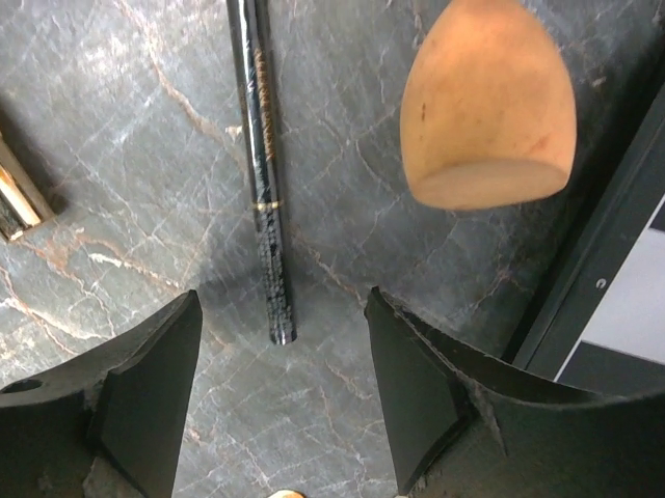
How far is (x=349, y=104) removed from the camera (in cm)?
13.2

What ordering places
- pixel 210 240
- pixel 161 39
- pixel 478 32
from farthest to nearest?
1. pixel 210 240
2. pixel 161 39
3. pixel 478 32

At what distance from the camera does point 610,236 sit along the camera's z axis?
126 mm

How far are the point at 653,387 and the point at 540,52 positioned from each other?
0.351 feet

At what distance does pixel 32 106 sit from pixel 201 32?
0.058 m

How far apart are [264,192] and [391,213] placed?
0.132 ft

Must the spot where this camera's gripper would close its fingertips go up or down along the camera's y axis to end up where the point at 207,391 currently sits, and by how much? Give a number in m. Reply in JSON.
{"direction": "down", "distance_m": 0.037}

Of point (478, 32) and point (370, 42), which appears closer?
point (478, 32)

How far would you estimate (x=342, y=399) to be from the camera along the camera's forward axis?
0.169 meters

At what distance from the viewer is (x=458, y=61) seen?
3.95 inches

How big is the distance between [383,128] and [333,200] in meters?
0.027

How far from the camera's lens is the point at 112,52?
4.94 inches

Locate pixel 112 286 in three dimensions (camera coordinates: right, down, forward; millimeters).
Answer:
(-77, 13, 151)

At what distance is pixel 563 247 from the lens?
0.447 ft

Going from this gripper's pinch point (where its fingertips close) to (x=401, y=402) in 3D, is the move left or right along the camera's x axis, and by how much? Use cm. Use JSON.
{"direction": "right", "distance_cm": 3.3}

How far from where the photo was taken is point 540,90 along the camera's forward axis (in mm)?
97

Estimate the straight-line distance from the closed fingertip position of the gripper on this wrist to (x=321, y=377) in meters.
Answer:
0.036

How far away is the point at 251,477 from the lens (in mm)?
182

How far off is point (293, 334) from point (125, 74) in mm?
99

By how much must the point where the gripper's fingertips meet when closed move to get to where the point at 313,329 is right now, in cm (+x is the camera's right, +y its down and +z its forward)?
(0.9, 1.1, 0.9)

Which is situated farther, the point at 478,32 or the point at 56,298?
the point at 56,298

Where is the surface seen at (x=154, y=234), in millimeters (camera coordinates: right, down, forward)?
(-60, -5, 145)

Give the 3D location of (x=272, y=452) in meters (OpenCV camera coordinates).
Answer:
(-0.024, 0.082, 0.177)

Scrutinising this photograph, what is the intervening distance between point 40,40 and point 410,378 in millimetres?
139

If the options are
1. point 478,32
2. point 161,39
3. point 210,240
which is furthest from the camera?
point 210,240

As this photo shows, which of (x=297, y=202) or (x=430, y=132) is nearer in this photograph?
(x=430, y=132)

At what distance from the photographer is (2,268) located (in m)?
0.148
